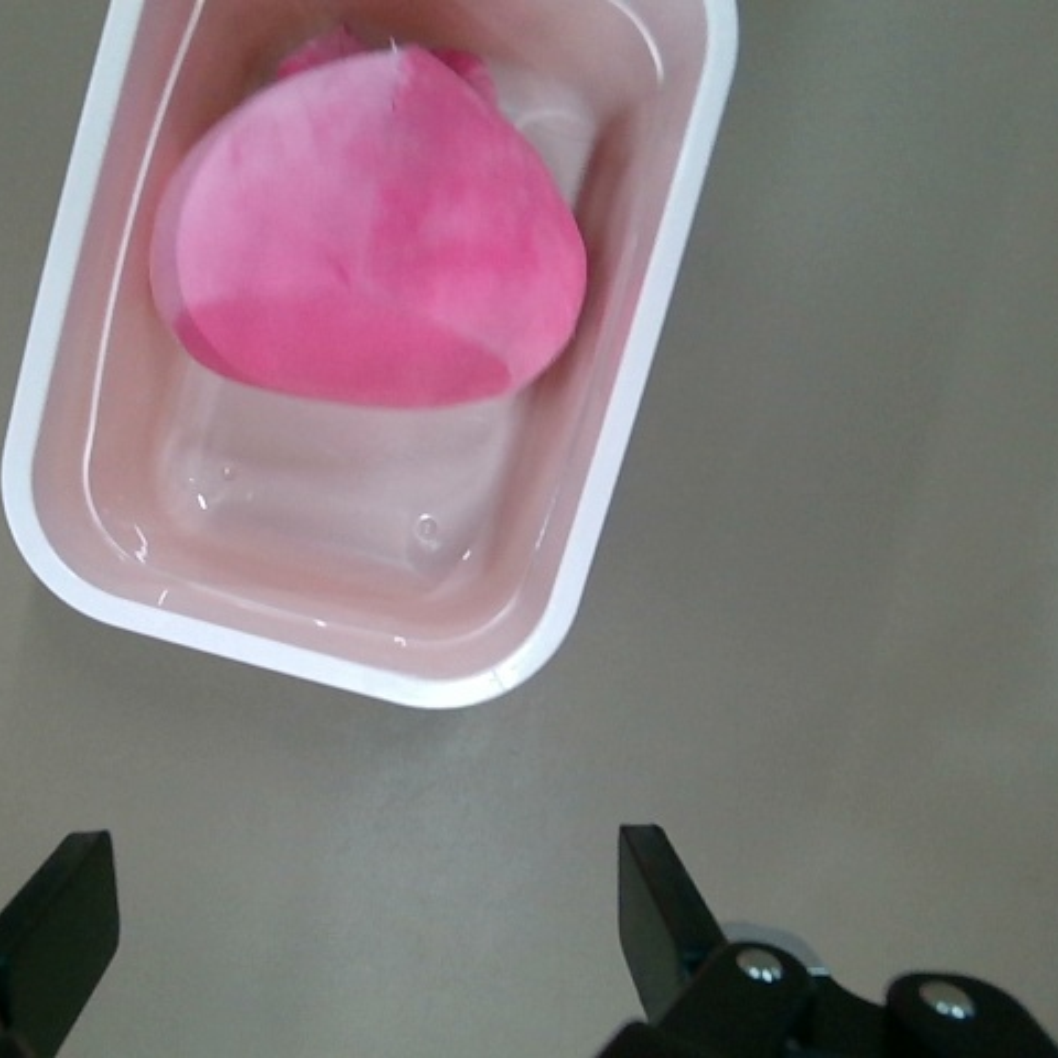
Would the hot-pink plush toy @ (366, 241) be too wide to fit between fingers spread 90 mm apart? yes
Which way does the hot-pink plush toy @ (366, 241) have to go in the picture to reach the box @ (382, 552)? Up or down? down
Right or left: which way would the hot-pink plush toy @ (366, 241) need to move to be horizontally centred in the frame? right
